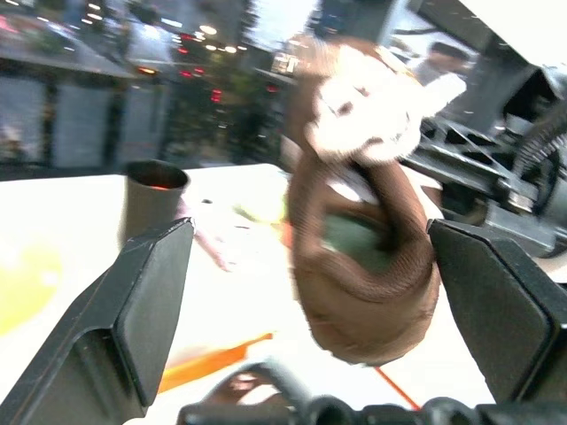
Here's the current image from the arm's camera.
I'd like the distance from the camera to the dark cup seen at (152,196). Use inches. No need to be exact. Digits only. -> 15
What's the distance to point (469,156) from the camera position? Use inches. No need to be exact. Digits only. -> 6
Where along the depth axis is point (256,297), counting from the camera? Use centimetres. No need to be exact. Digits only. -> 43
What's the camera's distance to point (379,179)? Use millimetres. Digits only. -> 112
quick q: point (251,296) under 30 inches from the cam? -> Yes.
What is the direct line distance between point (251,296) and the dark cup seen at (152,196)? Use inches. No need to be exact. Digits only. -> 7
